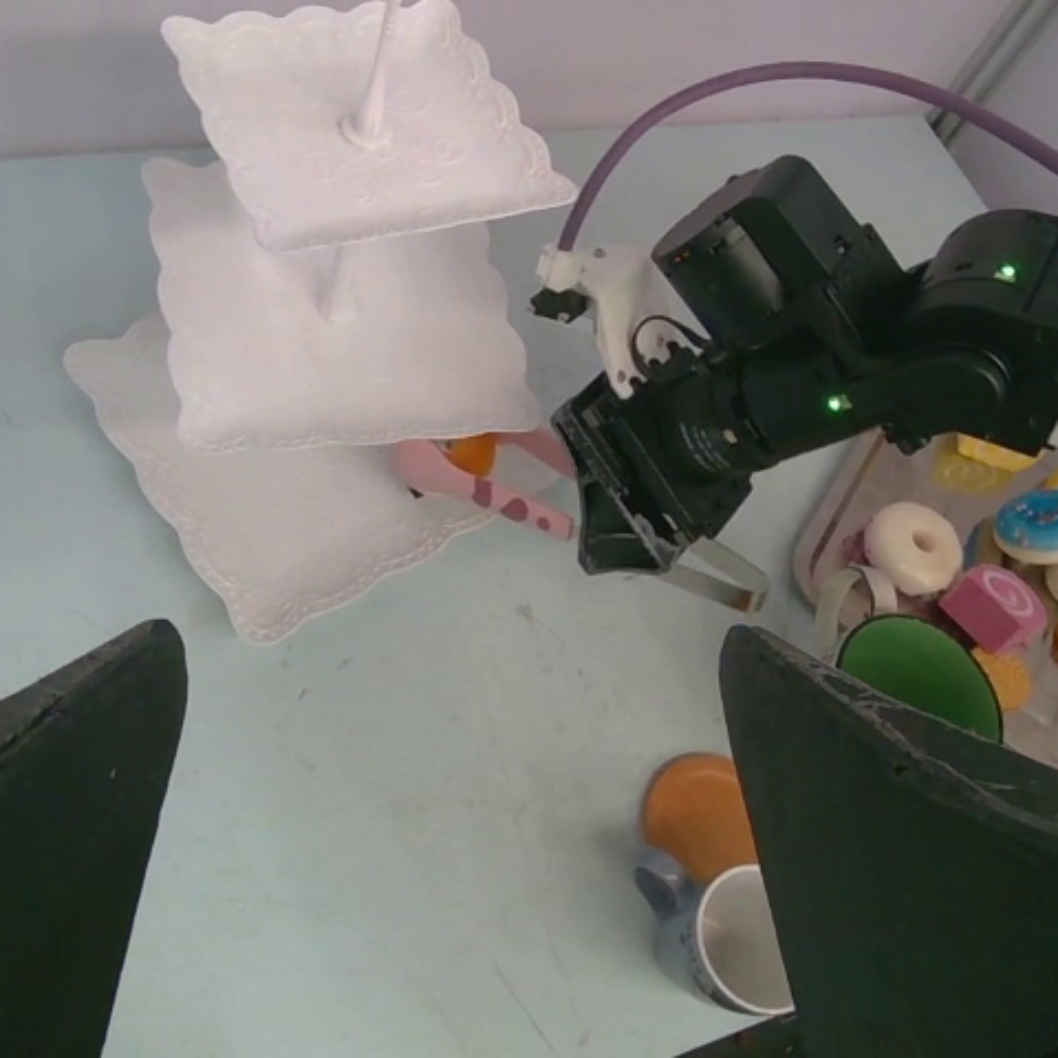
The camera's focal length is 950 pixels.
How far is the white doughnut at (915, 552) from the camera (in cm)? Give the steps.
True size ≈ 6.9 cm
Edge pixels: (879, 511), (951, 583)
Size in the image = √((951 − 879)² + (583 − 511)²) = 102 px
Distance = focal length × true size / size in the image = 950 × 6.9 / 102 = 64.3 cm
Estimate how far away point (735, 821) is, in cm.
57.1
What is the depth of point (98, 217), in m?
0.69
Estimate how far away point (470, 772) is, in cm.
55.9
